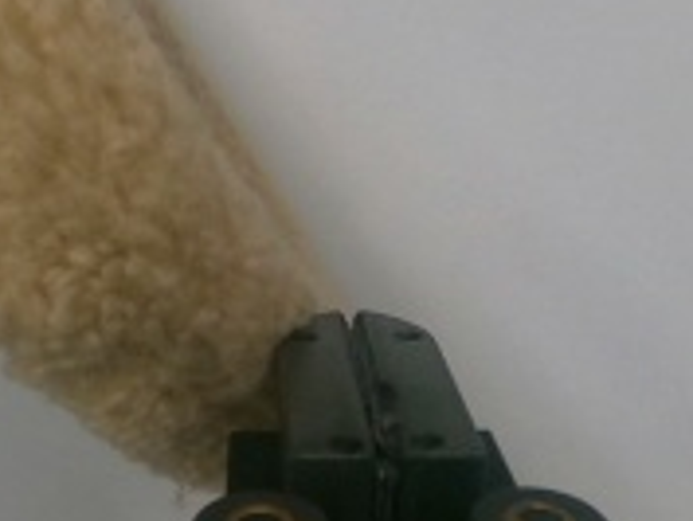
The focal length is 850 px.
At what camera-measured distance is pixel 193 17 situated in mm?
224

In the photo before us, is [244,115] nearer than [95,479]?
No

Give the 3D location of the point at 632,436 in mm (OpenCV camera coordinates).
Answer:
(60, 38, 184)

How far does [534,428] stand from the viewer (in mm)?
183

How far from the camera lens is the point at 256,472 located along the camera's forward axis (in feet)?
0.29

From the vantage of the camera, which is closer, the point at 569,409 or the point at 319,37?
the point at 569,409

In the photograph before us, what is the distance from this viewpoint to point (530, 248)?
202 mm

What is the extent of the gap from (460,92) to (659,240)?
0.197ft

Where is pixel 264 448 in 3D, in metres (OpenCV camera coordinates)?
(-0.009, 0.020, 0.091)

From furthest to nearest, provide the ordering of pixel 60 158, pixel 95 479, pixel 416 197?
pixel 416 197
pixel 95 479
pixel 60 158

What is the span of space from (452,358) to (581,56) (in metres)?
0.09

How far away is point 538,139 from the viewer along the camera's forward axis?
21.5cm

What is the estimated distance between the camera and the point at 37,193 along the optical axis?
0.338ft

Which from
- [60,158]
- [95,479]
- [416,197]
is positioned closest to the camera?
[60,158]

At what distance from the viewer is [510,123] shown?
217 millimetres

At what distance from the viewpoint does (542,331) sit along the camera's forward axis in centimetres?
19.3

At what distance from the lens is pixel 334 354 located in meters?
0.11

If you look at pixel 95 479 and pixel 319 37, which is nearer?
pixel 95 479

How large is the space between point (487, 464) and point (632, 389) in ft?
0.39

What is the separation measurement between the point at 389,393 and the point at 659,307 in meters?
0.12

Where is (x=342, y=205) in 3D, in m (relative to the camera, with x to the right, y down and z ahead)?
(-0.001, -0.013, 0.203)

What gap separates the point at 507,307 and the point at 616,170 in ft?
0.15
